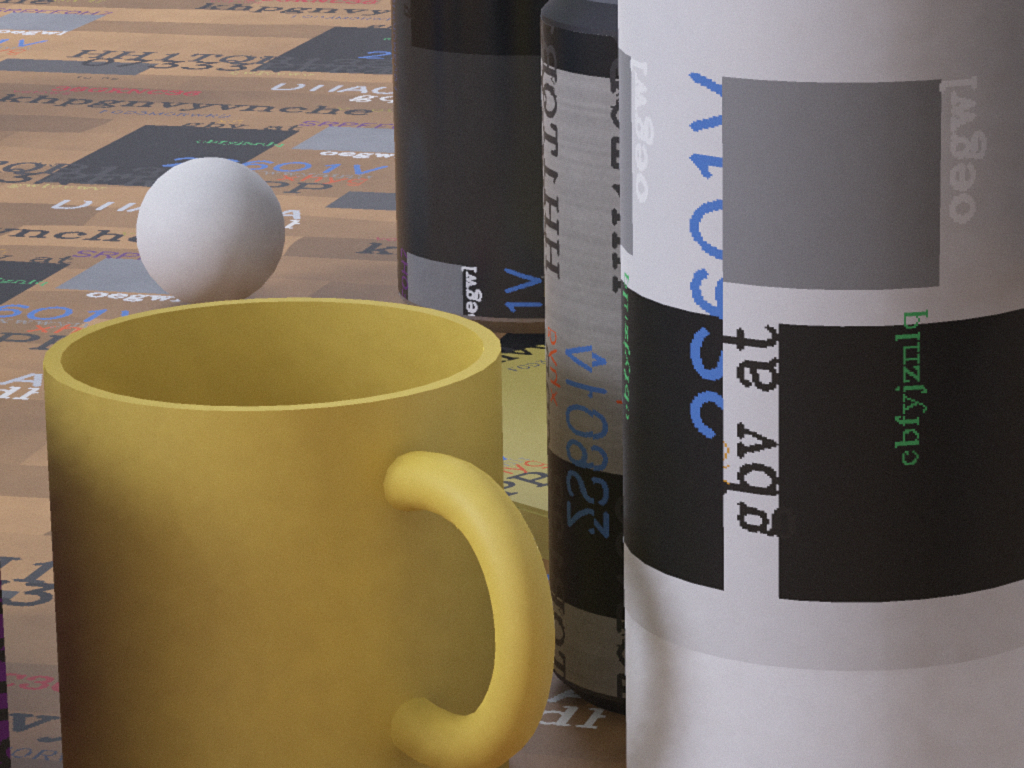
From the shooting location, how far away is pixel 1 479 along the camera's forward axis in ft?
2.942

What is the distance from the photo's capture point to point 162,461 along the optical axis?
0.658 m

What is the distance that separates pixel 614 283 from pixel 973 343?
101 mm

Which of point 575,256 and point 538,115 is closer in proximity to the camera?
point 575,256

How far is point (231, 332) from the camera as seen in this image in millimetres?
727

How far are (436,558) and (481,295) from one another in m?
0.349

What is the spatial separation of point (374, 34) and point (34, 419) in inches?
21.42

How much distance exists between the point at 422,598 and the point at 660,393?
0.060 meters

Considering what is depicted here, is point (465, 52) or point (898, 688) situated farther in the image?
point (465, 52)

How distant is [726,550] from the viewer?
63.7cm

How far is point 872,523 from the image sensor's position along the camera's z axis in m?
0.629

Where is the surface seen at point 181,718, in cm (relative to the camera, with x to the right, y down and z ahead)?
(-5.6, 5.7, 66.9)

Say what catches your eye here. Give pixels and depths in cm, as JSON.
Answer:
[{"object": "mug", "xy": [290, 541], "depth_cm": 65.8}]

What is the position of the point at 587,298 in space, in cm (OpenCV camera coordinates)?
(1.4, -1.6, 71.4)

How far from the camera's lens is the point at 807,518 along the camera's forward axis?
0.630 metres

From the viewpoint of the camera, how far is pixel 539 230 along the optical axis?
1.009m

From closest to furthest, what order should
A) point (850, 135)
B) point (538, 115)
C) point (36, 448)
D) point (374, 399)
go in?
point (850, 135), point (374, 399), point (36, 448), point (538, 115)

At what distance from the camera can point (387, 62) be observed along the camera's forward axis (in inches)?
55.54
